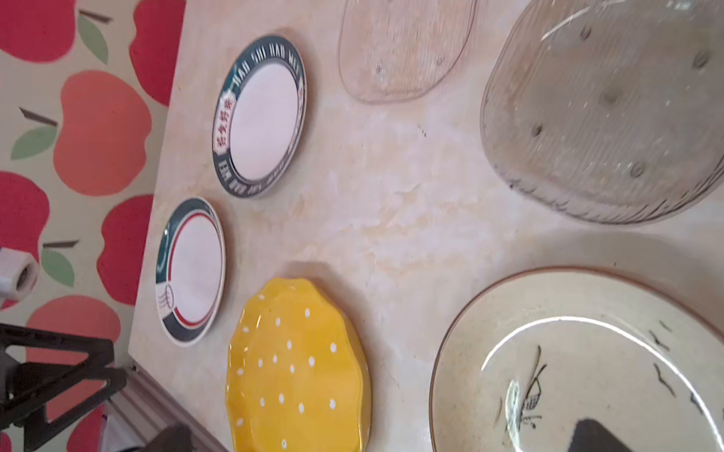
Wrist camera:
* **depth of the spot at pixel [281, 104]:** 47 centimetres
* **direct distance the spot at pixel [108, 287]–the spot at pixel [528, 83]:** 72 centimetres
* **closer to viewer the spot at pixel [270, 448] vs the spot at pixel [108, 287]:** the spot at pixel [270, 448]
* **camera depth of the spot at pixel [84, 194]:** 66 centimetres
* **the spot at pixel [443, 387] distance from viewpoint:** 27 centimetres
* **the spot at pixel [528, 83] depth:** 27 centimetres
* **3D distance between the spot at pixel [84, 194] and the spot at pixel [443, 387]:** 65 centimetres
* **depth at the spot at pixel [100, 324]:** 70 centimetres
